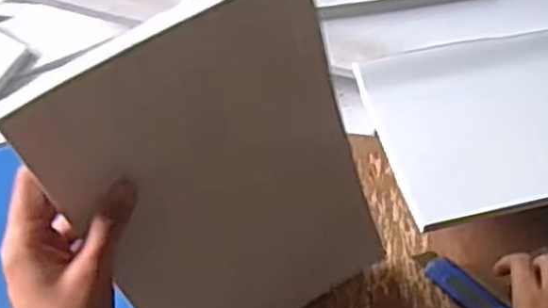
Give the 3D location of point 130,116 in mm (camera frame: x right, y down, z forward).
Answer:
(-75, -20, 409)

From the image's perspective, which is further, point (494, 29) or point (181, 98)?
point (494, 29)

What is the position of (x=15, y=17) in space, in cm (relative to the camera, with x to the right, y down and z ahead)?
(-24.8, -13.4, 75.8)

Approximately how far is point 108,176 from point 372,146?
0.294 m

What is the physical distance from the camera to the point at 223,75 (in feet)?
1.377

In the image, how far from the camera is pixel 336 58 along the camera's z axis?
0.688 metres

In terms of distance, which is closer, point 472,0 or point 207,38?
point 207,38

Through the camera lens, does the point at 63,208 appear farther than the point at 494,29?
No

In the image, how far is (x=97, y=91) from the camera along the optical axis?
1.283 ft

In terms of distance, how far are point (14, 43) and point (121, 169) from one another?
36.3cm

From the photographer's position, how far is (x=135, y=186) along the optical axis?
0.430 m

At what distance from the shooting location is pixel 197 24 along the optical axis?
395 millimetres

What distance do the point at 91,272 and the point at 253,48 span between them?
144 mm

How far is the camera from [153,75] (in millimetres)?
403

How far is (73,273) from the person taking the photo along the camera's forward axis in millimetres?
396

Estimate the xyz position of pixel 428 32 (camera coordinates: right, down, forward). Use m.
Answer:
(0.155, -0.122, 0.732)

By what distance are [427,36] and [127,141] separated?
406 millimetres

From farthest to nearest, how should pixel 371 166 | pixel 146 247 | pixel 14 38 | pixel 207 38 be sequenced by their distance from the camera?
pixel 14 38 > pixel 371 166 > pixel 146 247 > pixel 207 38

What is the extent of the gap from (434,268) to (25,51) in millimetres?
419

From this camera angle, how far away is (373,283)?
23.45 inches

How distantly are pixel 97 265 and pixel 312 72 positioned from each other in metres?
0.158

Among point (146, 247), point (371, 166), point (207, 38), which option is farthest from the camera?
point (371, 166)

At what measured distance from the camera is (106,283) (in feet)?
1.327
